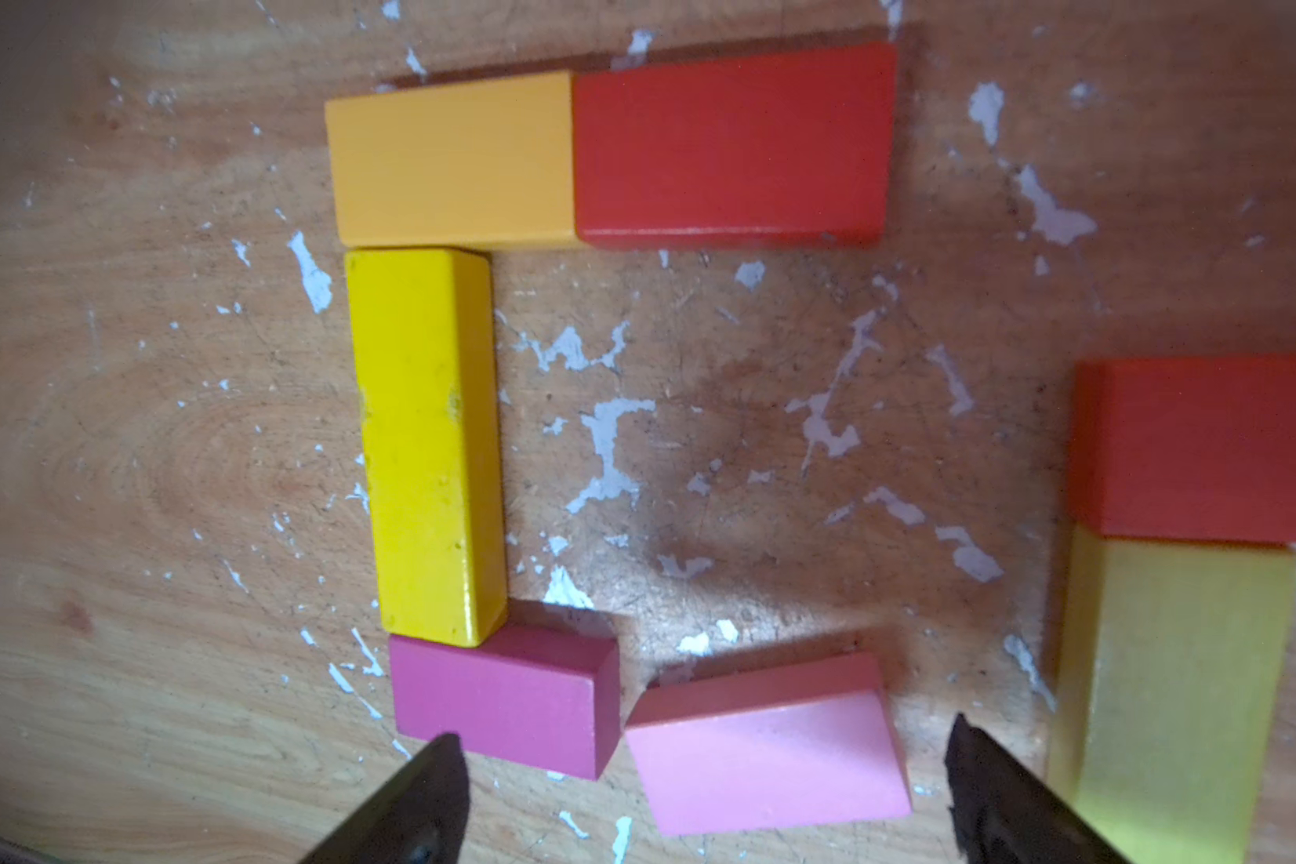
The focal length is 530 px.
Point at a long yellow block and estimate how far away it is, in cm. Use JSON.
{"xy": [427, 444], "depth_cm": 12.7}
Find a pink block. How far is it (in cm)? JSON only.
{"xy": [765, 757], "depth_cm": 12.0}
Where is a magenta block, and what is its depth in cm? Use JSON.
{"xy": [500, 701], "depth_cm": 13.4}
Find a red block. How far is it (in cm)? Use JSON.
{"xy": [733, 142], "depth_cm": 9.7}
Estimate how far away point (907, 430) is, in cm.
11.2
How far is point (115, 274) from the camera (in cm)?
16.3
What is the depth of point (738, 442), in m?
0.122
